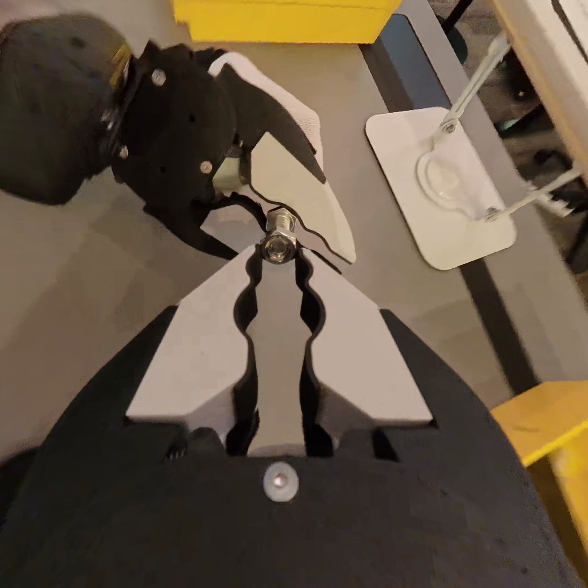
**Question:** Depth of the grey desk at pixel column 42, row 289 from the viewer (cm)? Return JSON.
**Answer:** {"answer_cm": 24}

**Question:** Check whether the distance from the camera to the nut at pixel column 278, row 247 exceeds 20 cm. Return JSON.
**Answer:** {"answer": false}

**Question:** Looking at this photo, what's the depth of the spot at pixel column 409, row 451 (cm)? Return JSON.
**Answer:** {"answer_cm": 6}

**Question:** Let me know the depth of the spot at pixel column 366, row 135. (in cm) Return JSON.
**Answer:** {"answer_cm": 38}

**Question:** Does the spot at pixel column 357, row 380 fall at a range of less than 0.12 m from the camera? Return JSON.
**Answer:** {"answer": true}

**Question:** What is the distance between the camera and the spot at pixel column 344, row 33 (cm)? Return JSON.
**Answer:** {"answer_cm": 39}

